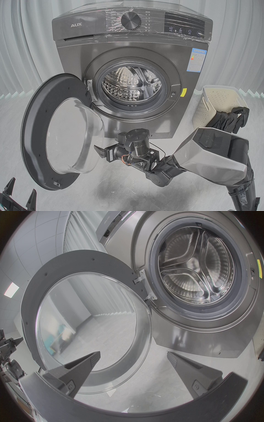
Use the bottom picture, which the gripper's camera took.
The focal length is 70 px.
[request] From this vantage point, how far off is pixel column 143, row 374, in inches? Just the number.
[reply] 15.8
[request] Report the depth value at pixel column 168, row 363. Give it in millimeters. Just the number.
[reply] 379
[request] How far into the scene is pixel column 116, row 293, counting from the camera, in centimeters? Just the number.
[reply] 121.3
